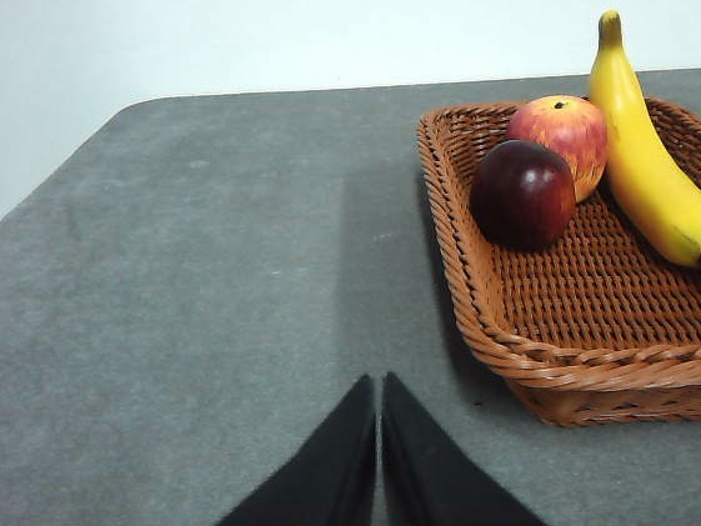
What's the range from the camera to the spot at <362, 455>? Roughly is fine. 10 centimeters.
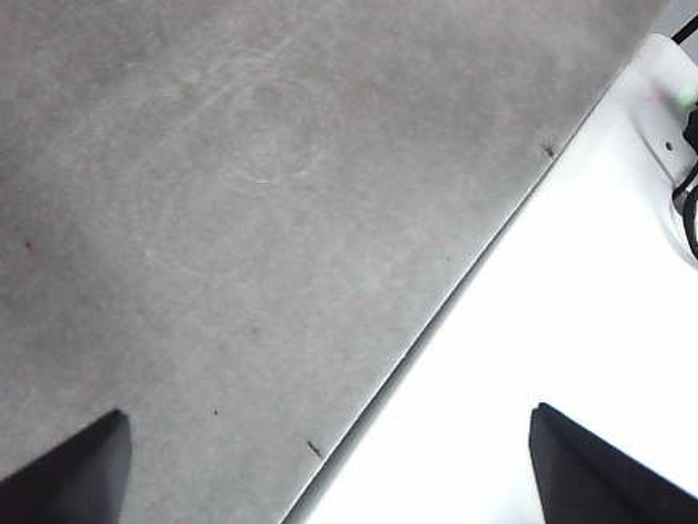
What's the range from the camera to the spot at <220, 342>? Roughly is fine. 30 centimeters.
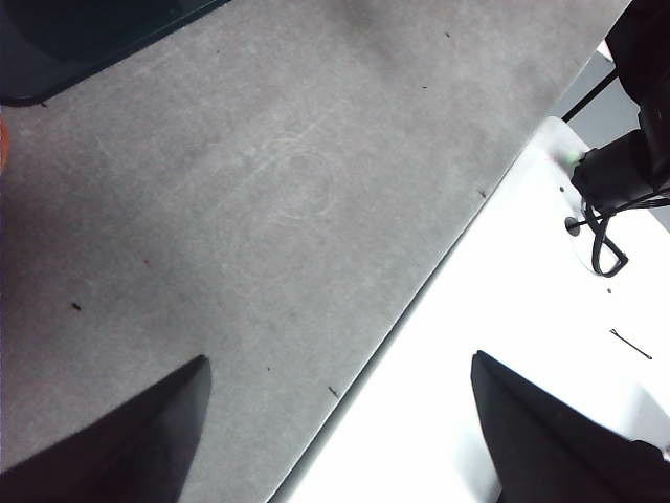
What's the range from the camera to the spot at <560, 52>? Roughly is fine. 53 centimeters.
